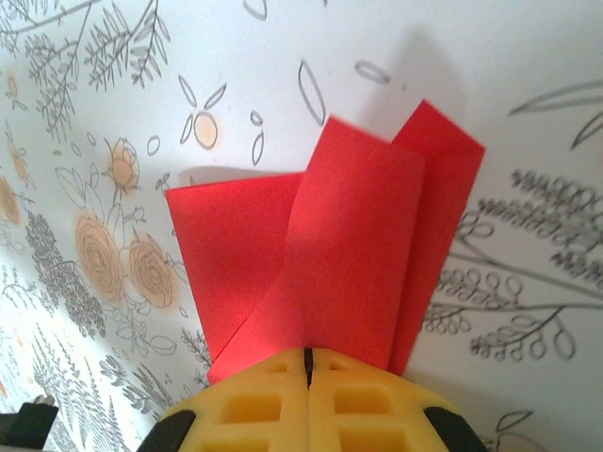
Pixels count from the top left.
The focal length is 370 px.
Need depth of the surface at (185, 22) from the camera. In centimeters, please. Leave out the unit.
9.0
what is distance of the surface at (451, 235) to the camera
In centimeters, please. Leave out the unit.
6.5
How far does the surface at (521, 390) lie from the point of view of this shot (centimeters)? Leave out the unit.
6.5
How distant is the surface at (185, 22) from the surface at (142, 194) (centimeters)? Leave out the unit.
5.7
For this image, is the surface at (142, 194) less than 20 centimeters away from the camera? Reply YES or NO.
YES
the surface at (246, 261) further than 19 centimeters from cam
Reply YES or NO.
NO
